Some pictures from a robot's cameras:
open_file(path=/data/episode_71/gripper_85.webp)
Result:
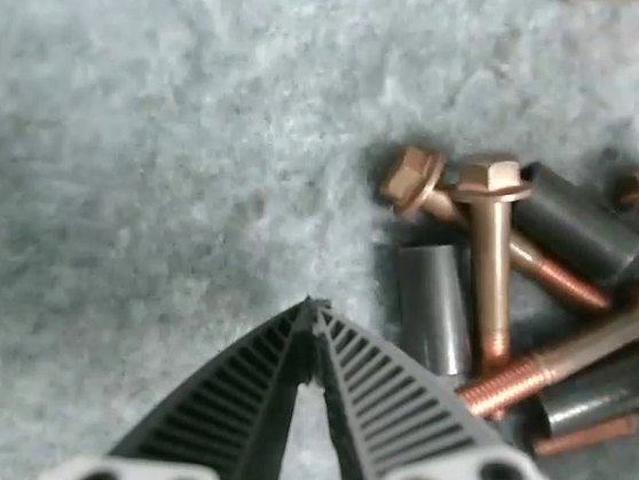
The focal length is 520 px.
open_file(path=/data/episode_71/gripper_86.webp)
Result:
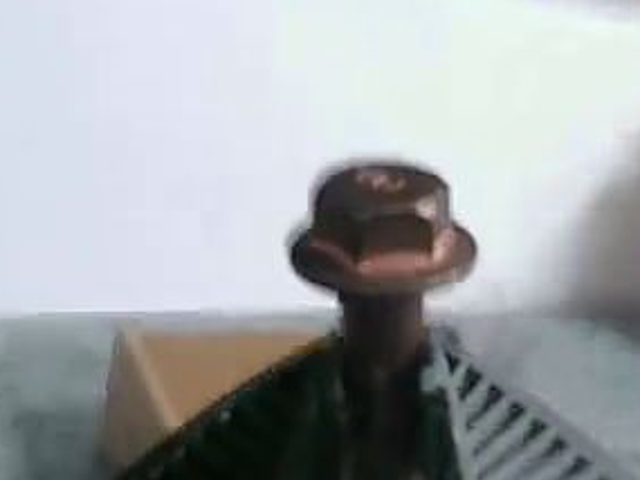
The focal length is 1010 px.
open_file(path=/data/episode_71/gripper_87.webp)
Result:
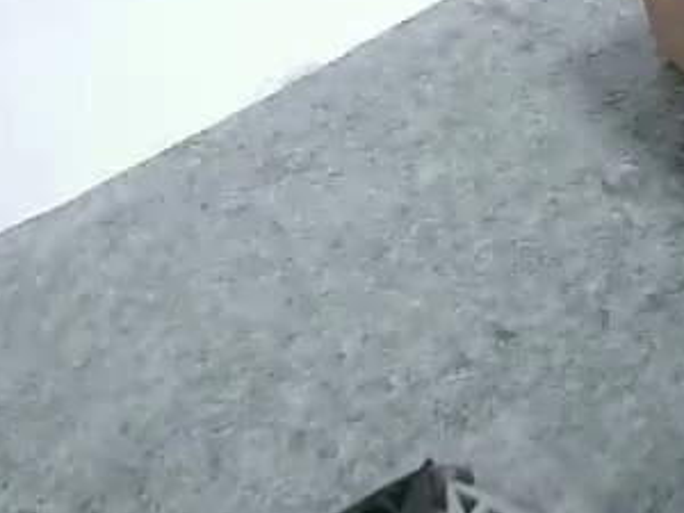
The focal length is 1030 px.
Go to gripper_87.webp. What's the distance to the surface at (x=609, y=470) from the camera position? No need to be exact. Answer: Approx. 22 centimeters.
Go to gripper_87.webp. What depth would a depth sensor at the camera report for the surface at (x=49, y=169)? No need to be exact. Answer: Approx. 48 centimeters.
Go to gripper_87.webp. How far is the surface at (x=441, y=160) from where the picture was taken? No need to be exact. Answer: Approx. 35 centimeters.
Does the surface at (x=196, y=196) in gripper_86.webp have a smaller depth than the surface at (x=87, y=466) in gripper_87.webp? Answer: No.
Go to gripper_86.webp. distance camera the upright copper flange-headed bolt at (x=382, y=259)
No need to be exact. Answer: Approx. 11 centimeters.
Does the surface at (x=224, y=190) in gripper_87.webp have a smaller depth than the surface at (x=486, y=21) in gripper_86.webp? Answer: Yes.
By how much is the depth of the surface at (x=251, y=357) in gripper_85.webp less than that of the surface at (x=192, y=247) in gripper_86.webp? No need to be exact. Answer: 47 centimeters.
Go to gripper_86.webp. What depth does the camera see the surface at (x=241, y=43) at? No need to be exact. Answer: Approx. 54 centimeters.
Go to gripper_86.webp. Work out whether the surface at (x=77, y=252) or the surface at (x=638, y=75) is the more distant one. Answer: The surface at (x=638, y=75).
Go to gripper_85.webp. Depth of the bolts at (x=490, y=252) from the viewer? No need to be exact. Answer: Approx. 13 centimeters.
